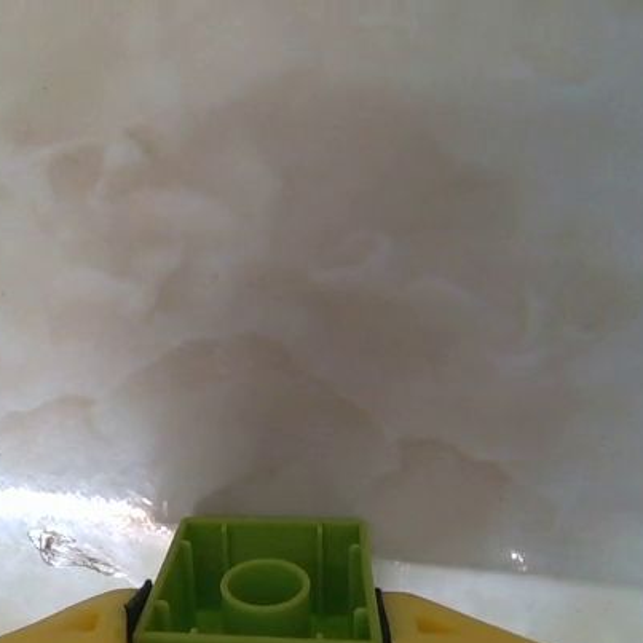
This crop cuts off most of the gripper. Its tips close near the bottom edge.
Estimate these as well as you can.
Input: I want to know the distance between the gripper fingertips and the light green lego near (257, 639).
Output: About 14 mm.
